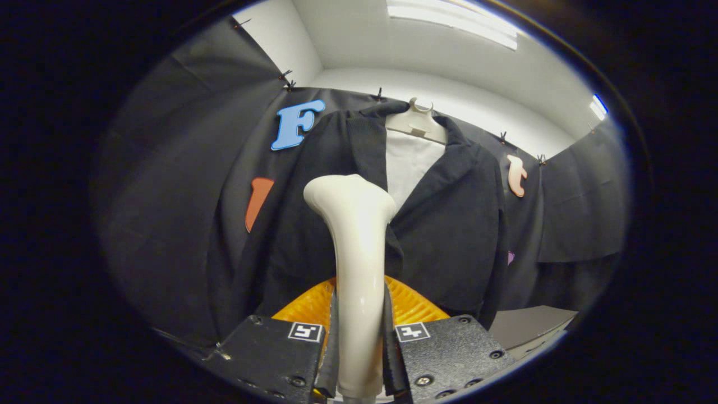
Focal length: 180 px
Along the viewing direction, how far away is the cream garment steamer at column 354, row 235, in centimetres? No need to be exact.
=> 12
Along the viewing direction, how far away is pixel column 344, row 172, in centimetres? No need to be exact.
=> 26
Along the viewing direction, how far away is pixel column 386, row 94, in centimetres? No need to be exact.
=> 118
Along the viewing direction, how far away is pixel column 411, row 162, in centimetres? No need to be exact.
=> 28
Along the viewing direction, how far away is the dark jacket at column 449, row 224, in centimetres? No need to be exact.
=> 24
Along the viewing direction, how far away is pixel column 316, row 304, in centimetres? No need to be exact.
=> 9
